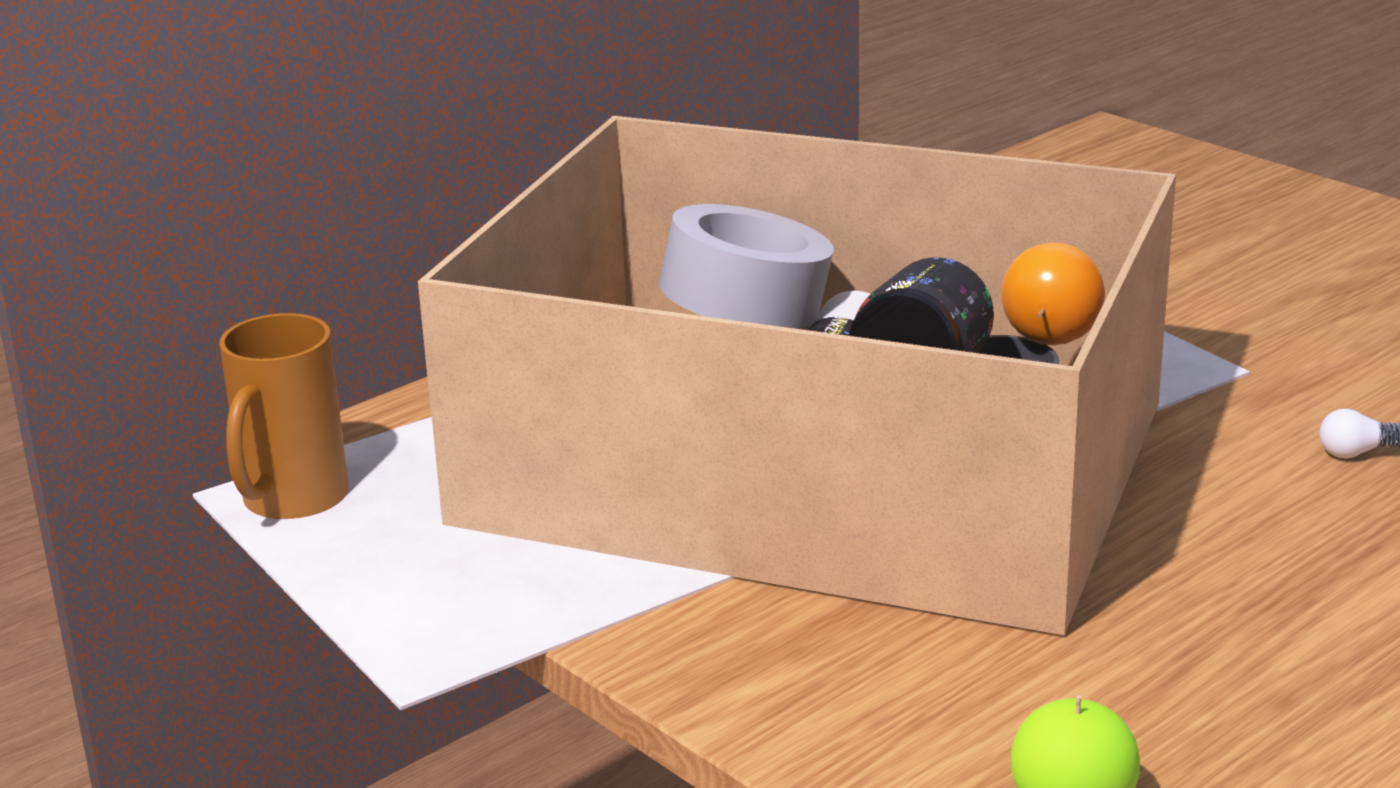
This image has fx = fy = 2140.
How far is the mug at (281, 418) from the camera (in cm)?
138.5
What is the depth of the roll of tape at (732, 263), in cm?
143.1
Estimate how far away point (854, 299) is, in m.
1.47
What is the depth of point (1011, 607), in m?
1.24
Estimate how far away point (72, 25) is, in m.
1.64
